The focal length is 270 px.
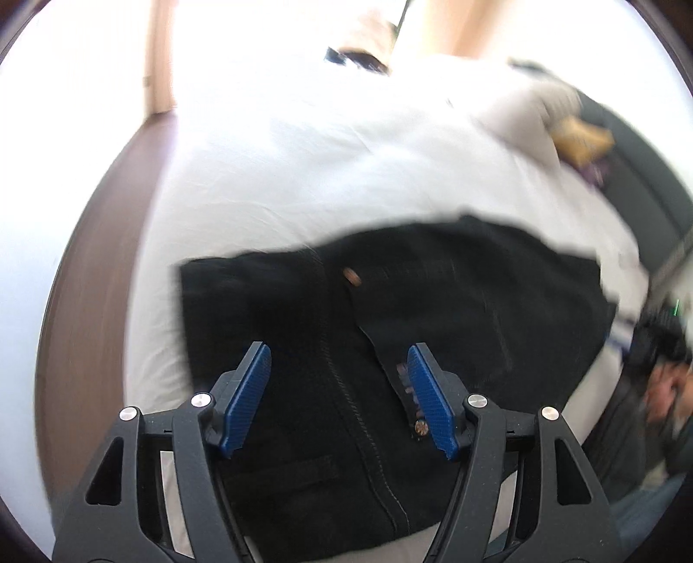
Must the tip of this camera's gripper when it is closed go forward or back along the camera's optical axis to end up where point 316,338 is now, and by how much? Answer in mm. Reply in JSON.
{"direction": "forward", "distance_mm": 39}

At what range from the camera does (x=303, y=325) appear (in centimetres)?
17.2

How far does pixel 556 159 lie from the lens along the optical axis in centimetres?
97.1

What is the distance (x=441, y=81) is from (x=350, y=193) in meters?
1.439

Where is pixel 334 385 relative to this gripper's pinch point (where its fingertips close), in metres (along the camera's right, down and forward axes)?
(-0.004, 0.028, 0.026)

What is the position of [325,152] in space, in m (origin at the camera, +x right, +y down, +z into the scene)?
(-0.023, -0.199, 0.382)

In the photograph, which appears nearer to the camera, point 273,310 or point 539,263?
point 273,310

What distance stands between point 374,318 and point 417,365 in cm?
9.0

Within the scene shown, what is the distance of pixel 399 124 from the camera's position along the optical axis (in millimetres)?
591

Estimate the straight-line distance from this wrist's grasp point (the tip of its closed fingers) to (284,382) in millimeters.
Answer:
43

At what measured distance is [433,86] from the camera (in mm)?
1209

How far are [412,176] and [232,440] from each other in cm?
43.3

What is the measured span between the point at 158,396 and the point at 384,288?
0.186 m

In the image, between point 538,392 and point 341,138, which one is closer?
point 538,392

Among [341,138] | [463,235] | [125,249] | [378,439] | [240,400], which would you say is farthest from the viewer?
[125,249]

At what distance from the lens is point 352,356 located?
0.171 meters

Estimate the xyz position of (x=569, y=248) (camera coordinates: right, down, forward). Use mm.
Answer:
(568, -83, 485)

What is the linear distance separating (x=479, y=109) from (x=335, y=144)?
1.016 m

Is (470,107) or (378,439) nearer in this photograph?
(378,439)

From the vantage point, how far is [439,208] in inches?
14.38

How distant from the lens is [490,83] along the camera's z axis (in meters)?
0.856

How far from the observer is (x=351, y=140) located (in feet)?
1.438

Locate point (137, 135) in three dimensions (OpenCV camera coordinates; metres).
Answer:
(-1.566, -1.129, 1.408)

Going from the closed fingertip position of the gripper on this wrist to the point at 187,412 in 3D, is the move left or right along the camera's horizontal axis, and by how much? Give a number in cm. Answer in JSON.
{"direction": "left", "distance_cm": 4.5}

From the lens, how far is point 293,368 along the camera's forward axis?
0.153 meters

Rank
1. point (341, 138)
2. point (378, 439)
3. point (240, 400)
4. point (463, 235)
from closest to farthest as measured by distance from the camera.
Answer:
point (240, 400) < point (378, 439) < point (463, 235) < point (341, 138)

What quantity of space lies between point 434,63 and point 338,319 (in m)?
1.970
